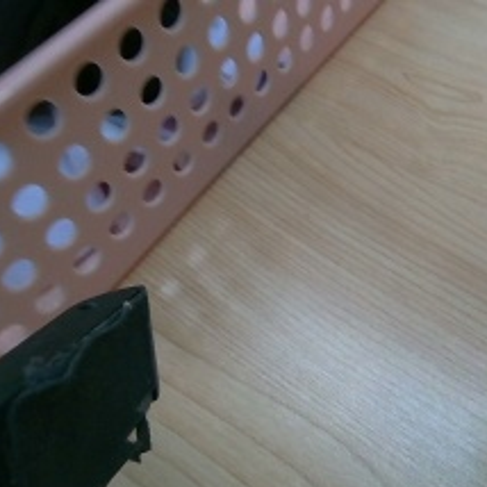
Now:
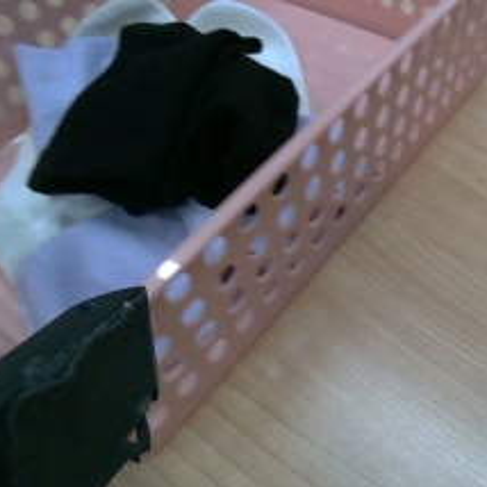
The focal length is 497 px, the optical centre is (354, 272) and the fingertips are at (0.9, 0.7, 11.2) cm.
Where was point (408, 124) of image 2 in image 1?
[316, 5]
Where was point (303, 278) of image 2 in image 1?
[201, 185]
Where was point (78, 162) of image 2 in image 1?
out of view
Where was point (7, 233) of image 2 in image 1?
out of view
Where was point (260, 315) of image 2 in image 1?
[147, 225]
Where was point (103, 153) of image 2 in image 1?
out of view
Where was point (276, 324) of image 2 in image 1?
[169, 236]
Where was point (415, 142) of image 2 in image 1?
[329, 32]
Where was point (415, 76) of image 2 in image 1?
out of view
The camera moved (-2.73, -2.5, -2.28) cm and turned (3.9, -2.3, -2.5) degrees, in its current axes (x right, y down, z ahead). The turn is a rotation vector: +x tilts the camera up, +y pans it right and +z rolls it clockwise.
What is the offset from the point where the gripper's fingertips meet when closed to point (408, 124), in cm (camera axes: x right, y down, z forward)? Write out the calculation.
Match in image 1: (316, 5)
Lens distortion: small
With the camera's turn undone = (316, 5) rotated by (-3.9, 2.3, 2.5) degrees = (347, 47)
Disparity in y = 47 - 124 = -77 px
Pixels from centre = 47 - 272 = -225 px
Depth = (focal length · move down - pixels from centre · move ahead) / disparity = (497 · (-2.5) - (-225) · (-2.28)) / (-77) = (-1242.5 - 513) / (-77) = -1755.5 / (-77) = 22.8 cm
Right of the camera = (x - centre x) · depth / focal length = (408 - 354) · 22.8 / 497 = 2.5 cm
Down from the camera = (y - centre y) · depth / focal length = (124 - 272) · 22.8 / 497 = -6.8 cm
From the fingertips = (right, down, depth) - fingertips = (2.5, -6.8, 22.8) - (0.9, 0.7, 11.2) = (1.6, -7.5, 11.6) cm
Between the fingers? no
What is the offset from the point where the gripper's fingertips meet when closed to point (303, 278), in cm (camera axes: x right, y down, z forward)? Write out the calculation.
Match in image 1: (201, 185)
Lens distortion: small
With the camera's turn undone = (201, 185) rotated by (-3.9, 2.3, 2.5) degrees = (227, 214)
Disparity in x = 227 - 303 = -76 px
Pixels from centre = 227 - 354 = -127 px
Depth = (focal length · move right - pixels from centre · move ahead) / disparity = (497 · (-2.73) - (-127) · (-2.28)) / (-76) = (-1356.81 - 289.56) / (-76) = -1646.37 / (-76) = 21.7 cm
Right of the camera = (x - centre x) · depth / focal length = (303 - 354) · 21.7 / 497 = -2.2 cm
Down from the camera = (y - centre y) · depth / focal length = (278 - 272) · 21.7 / 497 = 0.3 cm
From the fingertips = (right, down, depth) - fingertips = (-2.2, 0.3, 21.7) - (0.9, 0.7, 11.2) = (-3.1, -0.4, 10.5) cm
Between the fingers? no
